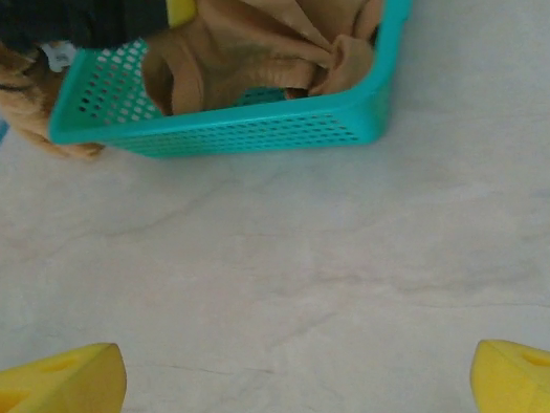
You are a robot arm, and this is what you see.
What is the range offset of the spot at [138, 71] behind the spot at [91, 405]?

Roughly 15.9 inches farther from the camera.

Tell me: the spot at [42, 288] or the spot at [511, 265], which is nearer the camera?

The spot at [511, 265] is nearer.

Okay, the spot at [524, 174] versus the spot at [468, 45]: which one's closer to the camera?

Should be the spot at [524, 174].

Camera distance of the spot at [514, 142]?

11.5 inches.

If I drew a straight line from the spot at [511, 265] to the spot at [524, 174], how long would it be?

Just about 2.6 inches.

